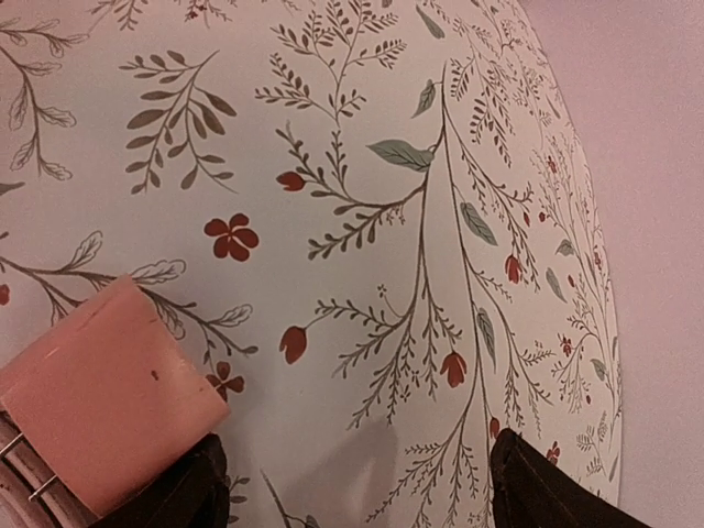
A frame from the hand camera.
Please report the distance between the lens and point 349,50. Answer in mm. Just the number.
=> 167
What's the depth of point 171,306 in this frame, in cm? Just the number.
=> 9.9
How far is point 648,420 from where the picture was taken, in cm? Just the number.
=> 23.4
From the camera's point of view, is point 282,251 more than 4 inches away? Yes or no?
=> yes
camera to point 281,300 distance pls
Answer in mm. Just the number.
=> 119
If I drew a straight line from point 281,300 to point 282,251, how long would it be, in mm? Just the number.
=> 17
